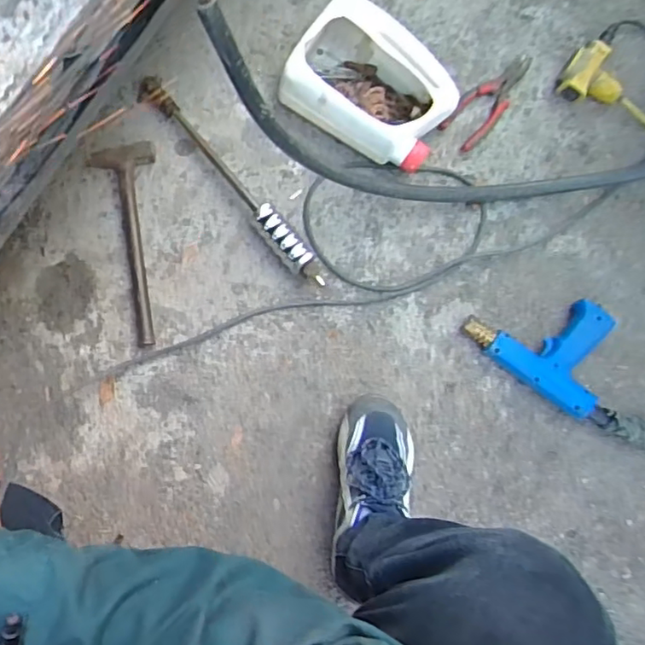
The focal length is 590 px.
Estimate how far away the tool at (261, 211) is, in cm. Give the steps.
Edge pixels: (141, 80), (324, 287)
True size across the line of sight ≈ 40.2 cm
Size in the image = sqrt((324 - 141)^2 + (287 - 80)^2) = 276 px
Distance from the camera = focal length * true size / size in the image = 590 * 40.2 / 276 = 85.9 cm
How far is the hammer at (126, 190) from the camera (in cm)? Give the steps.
Edge pixels: (98, 151), (153, 346)
True size across the line of sight ≈ 29.1 cm
Size in the image = sqrt((153 - 98)^2 + (346 - 151)^2) = 203 px
Distance from the camera = focal length * true size / size in the image = 590 * 29.1 / 203 = 84.6 cm
